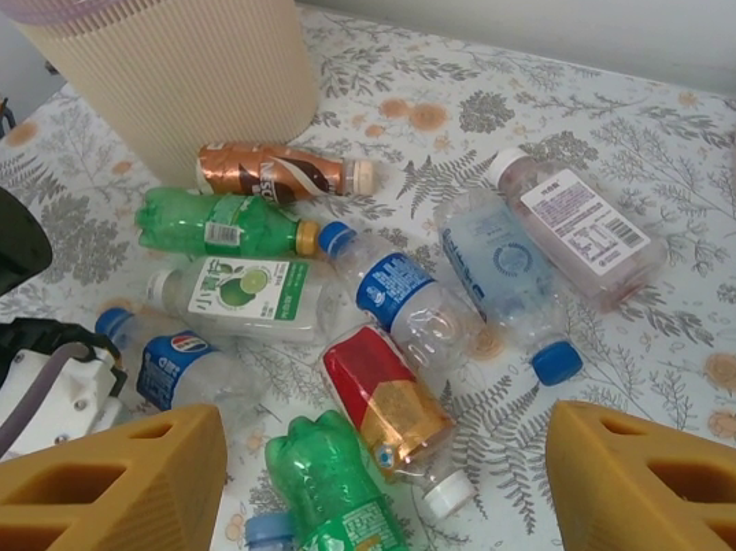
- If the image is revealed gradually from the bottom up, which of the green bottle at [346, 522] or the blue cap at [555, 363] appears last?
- The blue cap.
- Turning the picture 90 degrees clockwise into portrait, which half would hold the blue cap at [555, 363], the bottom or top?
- Bottom.
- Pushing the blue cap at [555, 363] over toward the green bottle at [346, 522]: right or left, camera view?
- Left.
